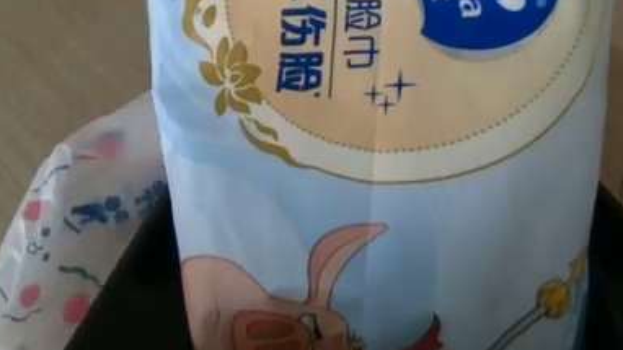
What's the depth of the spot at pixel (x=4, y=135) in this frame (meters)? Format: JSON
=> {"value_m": 0.349}
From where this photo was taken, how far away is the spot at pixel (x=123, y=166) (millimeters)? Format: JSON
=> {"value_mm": 317}
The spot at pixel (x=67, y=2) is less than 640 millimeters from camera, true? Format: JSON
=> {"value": true}
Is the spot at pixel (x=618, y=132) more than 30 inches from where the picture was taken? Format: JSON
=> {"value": false}
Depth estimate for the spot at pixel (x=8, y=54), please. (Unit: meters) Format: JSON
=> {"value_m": 0.374}
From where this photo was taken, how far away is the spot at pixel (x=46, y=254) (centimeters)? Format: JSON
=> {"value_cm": 27.7}
